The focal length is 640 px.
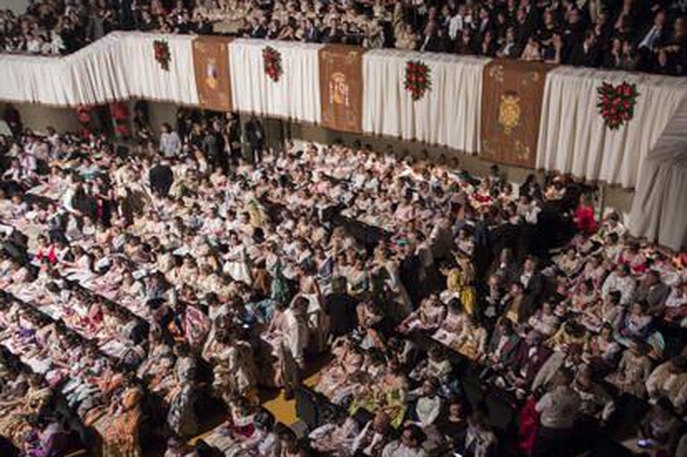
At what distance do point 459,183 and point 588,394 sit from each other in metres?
6.96

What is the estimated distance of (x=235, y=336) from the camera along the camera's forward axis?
843 centimetres

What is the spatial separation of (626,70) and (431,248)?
421 cm

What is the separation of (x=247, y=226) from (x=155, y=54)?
7164 mm

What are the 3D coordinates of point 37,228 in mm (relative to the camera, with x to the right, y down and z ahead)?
(-6674, 58, 14437)

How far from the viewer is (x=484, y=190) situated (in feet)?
42.0

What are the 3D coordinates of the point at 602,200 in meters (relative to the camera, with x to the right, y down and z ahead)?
(5.08, -0.52, 12.42)

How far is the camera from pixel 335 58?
1401cm

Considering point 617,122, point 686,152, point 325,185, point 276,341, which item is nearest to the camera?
point 686,152

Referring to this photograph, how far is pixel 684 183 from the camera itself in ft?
18.7

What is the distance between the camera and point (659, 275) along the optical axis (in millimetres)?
8889

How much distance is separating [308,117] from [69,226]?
5.71 metres

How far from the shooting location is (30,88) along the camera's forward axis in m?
18.5

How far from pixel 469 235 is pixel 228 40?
8243 millimetres

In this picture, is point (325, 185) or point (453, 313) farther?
point (325, 185)

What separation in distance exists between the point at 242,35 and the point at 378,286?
8832 mm

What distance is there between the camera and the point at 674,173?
227 inches

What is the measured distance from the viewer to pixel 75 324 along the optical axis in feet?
34.1

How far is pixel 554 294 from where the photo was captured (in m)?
9.22

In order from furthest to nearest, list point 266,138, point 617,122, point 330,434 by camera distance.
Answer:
point 266,138 → point 617,122 → point 330,434

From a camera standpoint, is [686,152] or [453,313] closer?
[686,152]

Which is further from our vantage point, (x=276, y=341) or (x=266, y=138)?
(x=266, y=138)

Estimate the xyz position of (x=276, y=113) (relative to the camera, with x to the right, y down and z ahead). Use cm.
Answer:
(-153, -263, 1552)
